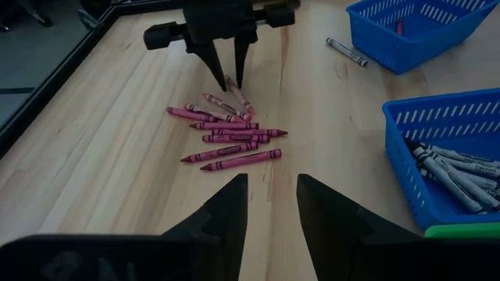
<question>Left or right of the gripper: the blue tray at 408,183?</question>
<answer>right</answer>
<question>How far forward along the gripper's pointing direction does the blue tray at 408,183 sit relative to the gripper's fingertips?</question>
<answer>8.9 centimetres</answer>
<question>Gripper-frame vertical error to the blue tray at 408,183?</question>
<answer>down 4.7 centimetres</answer>
